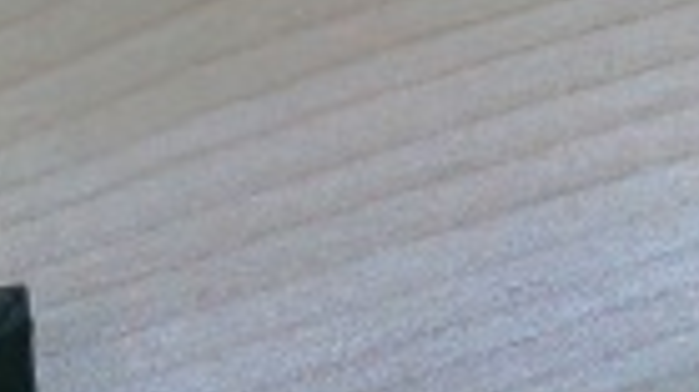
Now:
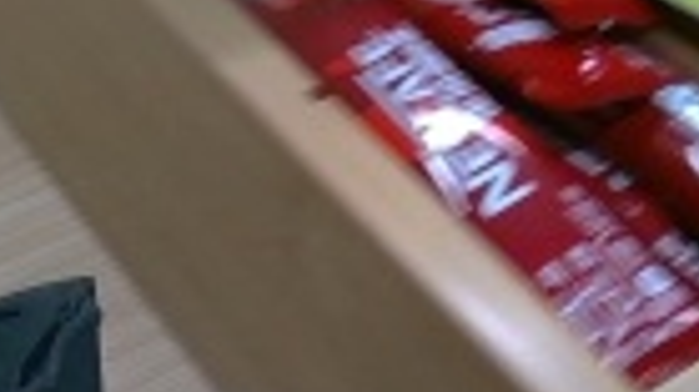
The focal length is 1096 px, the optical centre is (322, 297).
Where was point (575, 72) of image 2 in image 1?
out of view
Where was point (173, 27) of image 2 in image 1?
out of view
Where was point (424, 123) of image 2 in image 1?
out of view
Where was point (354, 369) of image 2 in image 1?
out of view
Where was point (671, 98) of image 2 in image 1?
out of view
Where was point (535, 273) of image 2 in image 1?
out of view
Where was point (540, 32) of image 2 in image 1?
out of view
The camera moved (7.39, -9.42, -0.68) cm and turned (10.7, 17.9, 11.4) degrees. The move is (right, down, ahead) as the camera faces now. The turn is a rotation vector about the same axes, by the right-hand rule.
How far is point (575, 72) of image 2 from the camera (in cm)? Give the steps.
In image 1: out of view, so can't triangulate
Estimated depth ~ 17.5 cm
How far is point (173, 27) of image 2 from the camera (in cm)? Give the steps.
In image 1: out of view, so can't triangulate
Estimated depth ~ 17.6 cm
